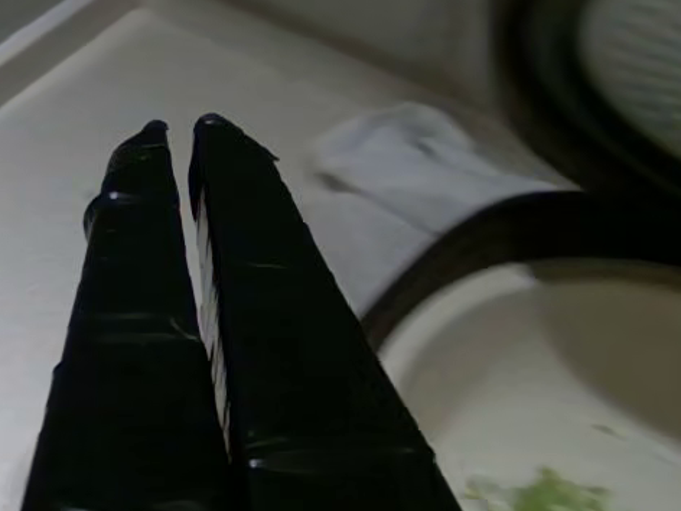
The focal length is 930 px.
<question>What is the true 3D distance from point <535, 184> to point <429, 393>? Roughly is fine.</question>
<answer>roughly 301 mm</answer>
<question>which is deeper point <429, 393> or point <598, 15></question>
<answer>point <429, 393></answer>
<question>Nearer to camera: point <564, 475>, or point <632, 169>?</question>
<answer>point <632, 169></answer>
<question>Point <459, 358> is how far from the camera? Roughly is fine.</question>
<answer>roughly 453 mm</answer>
